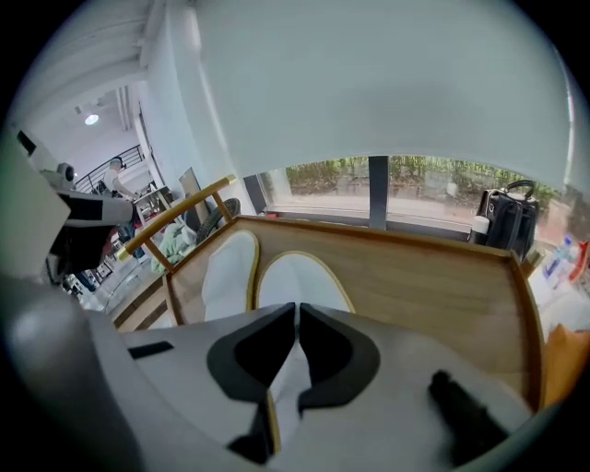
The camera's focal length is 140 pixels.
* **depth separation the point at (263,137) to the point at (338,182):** 18.1 cm
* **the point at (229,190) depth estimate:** 95.3 cm
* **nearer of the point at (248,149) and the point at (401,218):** the point at (401,218)
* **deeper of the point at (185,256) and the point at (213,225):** the point at (213,225)
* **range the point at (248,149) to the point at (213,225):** 57.2 cm
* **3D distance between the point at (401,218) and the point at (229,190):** 112.1 cm
